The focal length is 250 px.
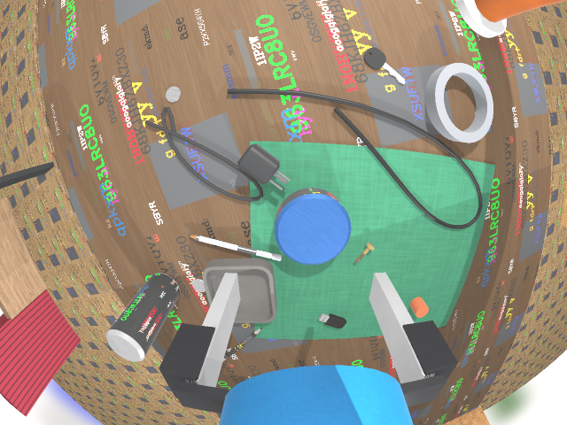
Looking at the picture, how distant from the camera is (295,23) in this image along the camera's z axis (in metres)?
0.227

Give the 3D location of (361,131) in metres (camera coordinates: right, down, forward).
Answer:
(0.089, -0.093, 0.267)

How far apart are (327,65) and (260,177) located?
14.8 cm

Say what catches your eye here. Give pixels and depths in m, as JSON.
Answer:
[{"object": "can", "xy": [312, 227], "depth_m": 0.265}, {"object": "pencil", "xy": [236, 247], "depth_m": 0.305}, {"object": "bolt", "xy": [365, 251], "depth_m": 0.304}, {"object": "tray", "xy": [249, 287], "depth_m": 0.329}, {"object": "plug", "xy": [261, 166], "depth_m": 0.246}]

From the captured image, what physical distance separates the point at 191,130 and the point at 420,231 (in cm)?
31.9

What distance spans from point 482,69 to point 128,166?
50.4cm

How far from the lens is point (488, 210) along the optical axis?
294 mm

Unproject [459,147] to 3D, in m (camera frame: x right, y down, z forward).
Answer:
(0.233, -0.086, 0.267)

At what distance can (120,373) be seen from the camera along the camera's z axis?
1.695m

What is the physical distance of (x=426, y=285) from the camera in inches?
13.08

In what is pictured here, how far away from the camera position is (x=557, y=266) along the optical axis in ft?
4.201

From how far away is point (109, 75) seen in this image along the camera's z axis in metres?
0.241

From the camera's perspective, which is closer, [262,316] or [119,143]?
[119,143]

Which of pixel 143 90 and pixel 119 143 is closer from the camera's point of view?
pixel 143 90

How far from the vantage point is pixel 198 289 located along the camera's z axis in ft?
1.107

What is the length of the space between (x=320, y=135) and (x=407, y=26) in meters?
0.188

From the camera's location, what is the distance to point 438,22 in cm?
21.3
